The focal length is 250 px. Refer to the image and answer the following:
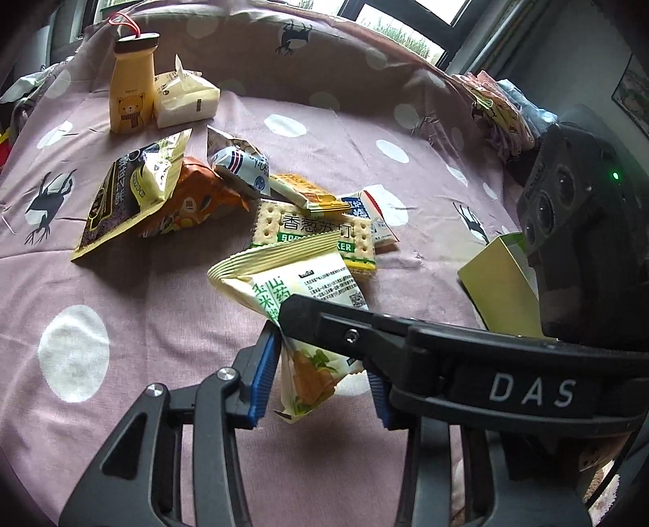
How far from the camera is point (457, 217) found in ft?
1.232

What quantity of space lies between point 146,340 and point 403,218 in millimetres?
302

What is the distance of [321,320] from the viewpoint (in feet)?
0.301

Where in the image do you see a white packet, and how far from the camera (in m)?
[186,97], 0.237 m

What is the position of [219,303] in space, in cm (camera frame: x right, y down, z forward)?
(-7.6, 2.7, 16.6)

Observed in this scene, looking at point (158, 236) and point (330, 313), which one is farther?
point (158, 236)

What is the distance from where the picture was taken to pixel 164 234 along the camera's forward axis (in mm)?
176

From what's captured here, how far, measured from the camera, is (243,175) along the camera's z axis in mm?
197

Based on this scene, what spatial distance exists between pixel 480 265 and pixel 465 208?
22.0 centimetres

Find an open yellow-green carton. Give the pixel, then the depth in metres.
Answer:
(502, 283), 0.221 metres

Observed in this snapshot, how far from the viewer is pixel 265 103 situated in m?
0.377

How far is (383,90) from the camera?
488mm

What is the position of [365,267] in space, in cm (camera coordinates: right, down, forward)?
(3.3, 0.2, 20.3)

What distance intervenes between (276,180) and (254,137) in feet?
0.383

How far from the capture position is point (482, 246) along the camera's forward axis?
357mm

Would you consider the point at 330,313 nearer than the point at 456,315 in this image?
Yes

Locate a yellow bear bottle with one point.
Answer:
(131, 89)

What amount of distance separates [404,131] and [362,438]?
59.8 centimetres

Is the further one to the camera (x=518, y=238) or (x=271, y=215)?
(x=518, y=238)

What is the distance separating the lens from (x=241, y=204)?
18.8 centimetres
